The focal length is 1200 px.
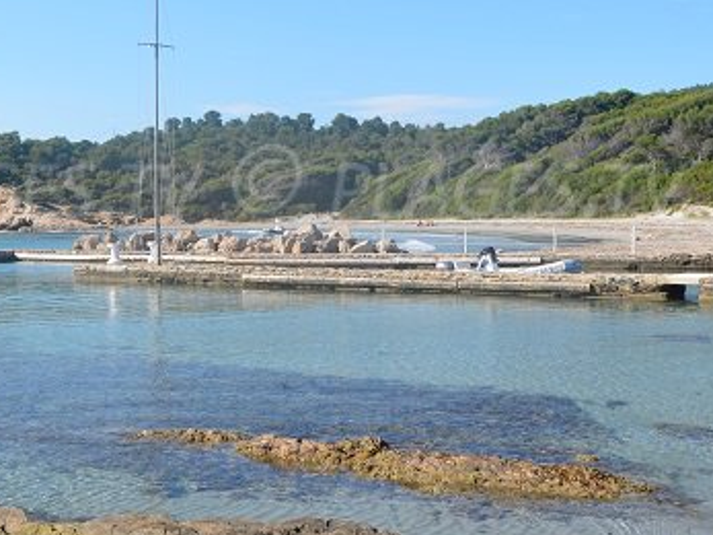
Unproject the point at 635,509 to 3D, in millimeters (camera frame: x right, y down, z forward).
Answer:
(2346, 2026, 10217)

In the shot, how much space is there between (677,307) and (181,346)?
524 inches

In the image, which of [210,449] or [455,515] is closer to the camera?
[455,515]

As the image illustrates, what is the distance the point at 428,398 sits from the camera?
1643cm

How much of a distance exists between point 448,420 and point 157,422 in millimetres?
3539

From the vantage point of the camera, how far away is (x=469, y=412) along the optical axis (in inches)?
596

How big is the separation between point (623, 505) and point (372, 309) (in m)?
21.0

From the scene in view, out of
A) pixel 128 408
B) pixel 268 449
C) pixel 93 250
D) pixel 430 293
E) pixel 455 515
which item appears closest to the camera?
pixel 455 515

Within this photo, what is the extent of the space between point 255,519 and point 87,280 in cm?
3444

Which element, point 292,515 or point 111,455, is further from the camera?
point 111,455

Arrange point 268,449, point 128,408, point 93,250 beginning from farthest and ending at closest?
point 93,250 > point 128,408 > point 268,449

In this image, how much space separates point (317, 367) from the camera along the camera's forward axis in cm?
1989

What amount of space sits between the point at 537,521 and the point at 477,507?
615 millimetres

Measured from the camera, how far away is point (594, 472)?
11154 millimetres

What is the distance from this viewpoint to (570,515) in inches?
393

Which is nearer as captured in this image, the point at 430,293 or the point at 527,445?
the point at 527,445

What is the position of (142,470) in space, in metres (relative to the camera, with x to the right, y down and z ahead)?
(-2.10, 1.98, 11.78)

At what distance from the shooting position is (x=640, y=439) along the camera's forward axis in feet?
43.7

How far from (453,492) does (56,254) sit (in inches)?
1884

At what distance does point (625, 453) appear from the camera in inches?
493

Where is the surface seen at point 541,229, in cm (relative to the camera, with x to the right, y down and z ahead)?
(1061, -219, 6913)

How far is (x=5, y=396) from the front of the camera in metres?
16.9

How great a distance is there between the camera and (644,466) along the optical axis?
469 inches
